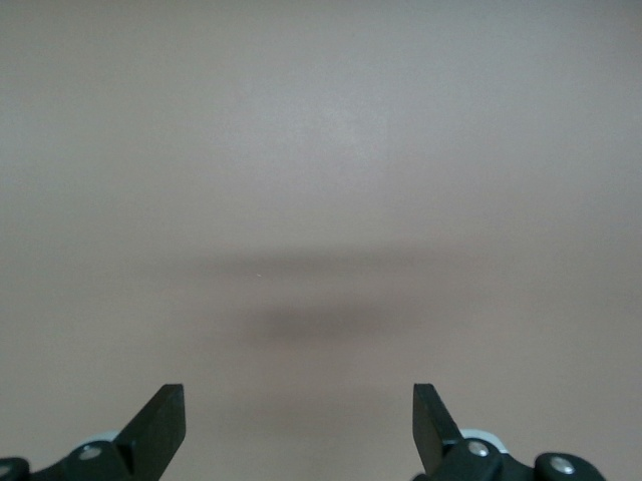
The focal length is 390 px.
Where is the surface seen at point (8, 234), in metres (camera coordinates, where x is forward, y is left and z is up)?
(0.519, 0.425, 0.013)

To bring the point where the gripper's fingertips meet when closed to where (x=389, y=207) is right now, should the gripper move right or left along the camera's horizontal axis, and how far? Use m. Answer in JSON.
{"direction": "right", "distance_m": 0.097}

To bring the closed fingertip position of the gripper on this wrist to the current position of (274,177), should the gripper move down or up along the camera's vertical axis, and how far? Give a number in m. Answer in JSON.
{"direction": "up", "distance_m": 0.150}

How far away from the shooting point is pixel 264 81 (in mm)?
488

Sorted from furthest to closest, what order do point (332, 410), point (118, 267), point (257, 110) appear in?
point (332, 410) → point (118, 267) → point (257, 110)

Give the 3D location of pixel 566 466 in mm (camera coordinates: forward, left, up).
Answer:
(93, -59, -54)

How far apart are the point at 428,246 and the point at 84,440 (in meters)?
0.57

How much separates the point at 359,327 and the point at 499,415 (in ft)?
0.81

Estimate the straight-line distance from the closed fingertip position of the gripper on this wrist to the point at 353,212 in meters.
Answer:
0.37

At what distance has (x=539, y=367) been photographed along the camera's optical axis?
21.73 inches

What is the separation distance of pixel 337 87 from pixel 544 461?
1.538 feet

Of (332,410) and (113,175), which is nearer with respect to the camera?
(113,175)

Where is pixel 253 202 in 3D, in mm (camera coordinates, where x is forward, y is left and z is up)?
(513, 93, 55)

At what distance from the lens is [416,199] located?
0.51 metres

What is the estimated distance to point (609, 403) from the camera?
22.11 inches

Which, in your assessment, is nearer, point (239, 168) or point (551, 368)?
point (239, 168)

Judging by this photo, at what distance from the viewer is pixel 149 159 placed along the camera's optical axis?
0.50 metres

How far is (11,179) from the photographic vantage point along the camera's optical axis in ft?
1.66

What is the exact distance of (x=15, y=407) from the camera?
22.01 inches

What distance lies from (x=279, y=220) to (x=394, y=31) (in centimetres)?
27.8

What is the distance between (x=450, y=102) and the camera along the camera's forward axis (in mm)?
493

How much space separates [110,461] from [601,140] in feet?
2.00

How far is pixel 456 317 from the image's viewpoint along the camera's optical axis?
1.770 feet

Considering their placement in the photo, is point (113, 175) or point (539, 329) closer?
point (113, 175)

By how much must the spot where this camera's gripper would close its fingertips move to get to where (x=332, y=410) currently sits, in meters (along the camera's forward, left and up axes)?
(0.397, -0.022, -0.178)

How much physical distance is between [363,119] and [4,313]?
1.833 feet

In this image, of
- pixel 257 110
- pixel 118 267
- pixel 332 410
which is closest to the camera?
pixel 257 110
